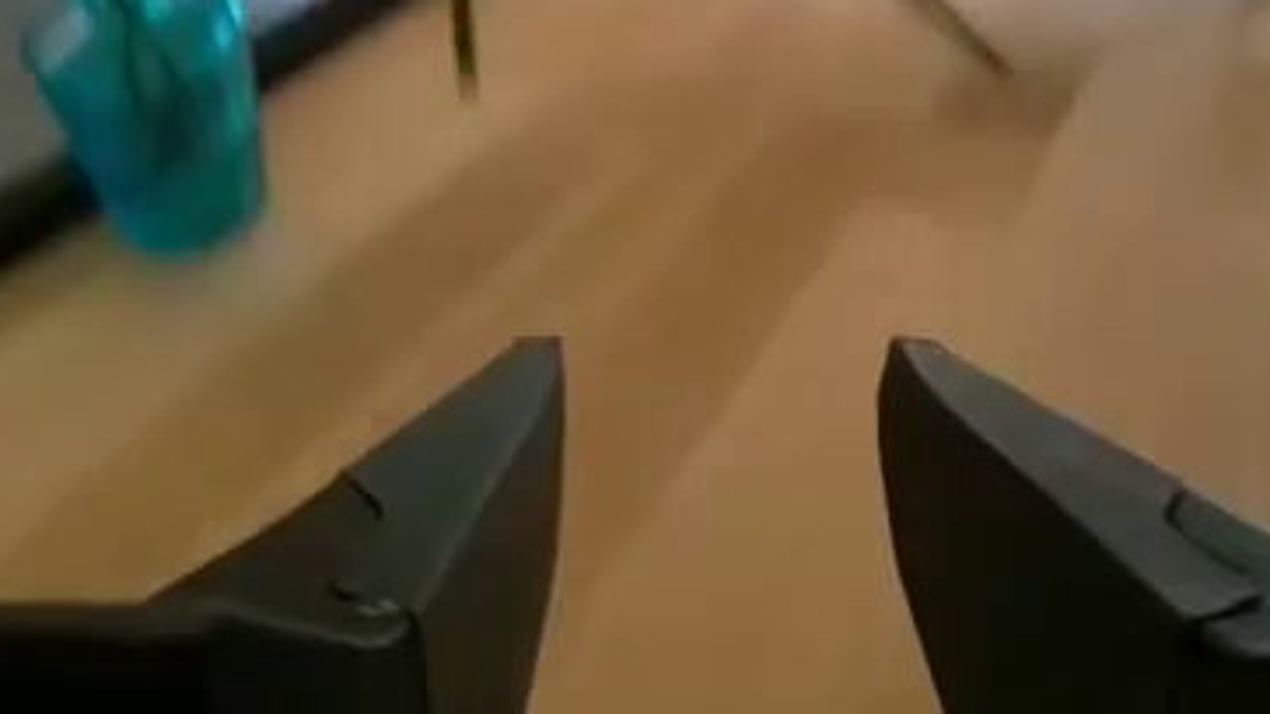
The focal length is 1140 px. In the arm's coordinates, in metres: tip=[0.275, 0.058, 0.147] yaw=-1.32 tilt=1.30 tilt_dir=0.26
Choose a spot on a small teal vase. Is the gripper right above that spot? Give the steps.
Small teal vase: at (162, 96)
Where the gripper would land: below the image
Error right in the image ~ -0.153 m
Error up in the image ~ 0.231 m
Image right, in the arm's axes = (cos(yaw), sin(yaw)) = (cos(-1.32), sin(-1.32)) = (0.248, -0.969)
Image up, in the arm's axes = (-sin(yaw), cos(yaw)) = (0.969, 0.248)
Move = error right * image right + error up * image up = -0.153 * (0.248, -0.969) + 0.231 * (0.969, 0.248) = (0.186, 0.206) m
Goal = tip + move = (0.275, 0.058) + (0.186, 0.206) = (0.461, 0.264) m
Length of the move = sqrt(0.186**2 + 0.206**2) = 0.278 m
Lined up (within 0.02 m)? 0.278 >= 0.02, so no
